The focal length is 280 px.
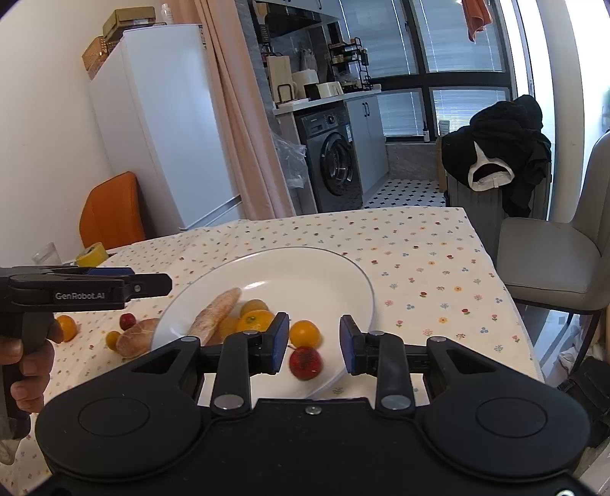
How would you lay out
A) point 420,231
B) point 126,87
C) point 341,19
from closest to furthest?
point 420,231
point 126,87
point 341,19

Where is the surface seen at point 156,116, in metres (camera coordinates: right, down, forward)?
(-0.582, -0.499, 0.849)

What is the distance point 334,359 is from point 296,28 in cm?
247.1

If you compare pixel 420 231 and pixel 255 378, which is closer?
pixel 255 378

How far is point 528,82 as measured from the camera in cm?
105.3

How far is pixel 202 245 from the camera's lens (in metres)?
0.47

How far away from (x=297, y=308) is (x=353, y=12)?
3028 mm

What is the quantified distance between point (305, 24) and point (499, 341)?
8.053ft

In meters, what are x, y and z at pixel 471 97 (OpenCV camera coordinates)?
(1.391, -1.364, 1.957)

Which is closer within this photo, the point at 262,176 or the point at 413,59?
the point at 262,176

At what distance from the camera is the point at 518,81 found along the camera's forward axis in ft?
4.69

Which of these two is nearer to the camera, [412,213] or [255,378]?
[255,378]

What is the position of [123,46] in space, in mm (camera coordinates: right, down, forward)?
(-708, -766, 663)

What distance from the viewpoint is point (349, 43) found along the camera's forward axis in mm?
2203

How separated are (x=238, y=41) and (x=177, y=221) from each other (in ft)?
2.79

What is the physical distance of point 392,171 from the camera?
2.65m

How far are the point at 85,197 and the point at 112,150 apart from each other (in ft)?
0.91

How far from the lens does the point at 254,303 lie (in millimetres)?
263

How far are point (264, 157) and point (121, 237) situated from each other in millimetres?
749

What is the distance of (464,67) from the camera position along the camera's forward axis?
181.4 centimetres

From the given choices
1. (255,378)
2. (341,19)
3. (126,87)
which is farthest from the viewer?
(341,19)

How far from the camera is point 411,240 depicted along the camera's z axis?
349mm

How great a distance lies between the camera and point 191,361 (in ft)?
0.25
